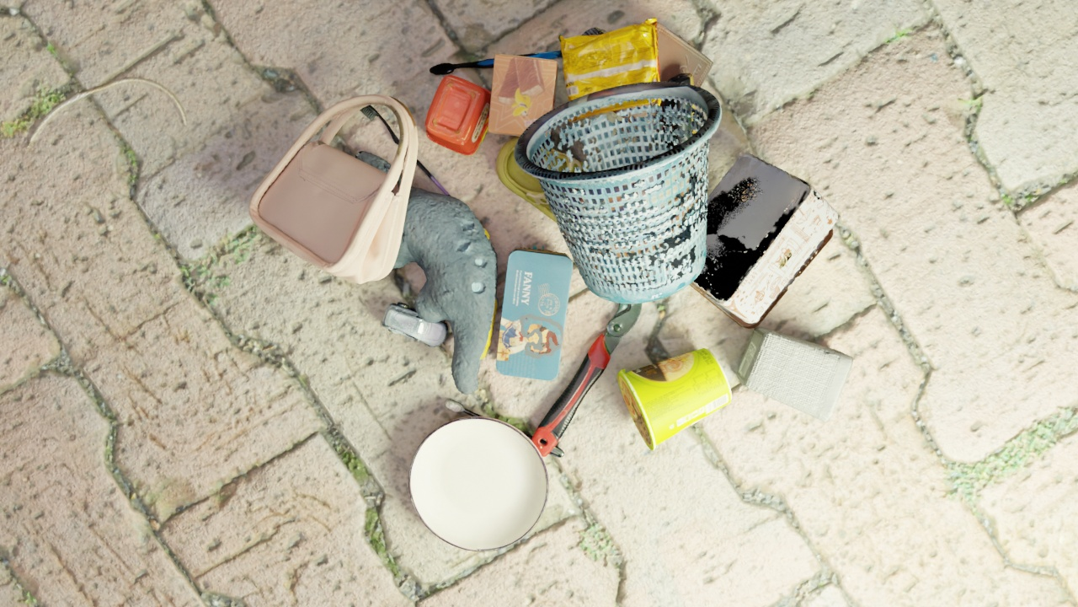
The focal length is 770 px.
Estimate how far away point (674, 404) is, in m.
0.959
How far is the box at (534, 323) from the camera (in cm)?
101.9
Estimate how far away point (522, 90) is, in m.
0.943
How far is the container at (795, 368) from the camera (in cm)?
101.0
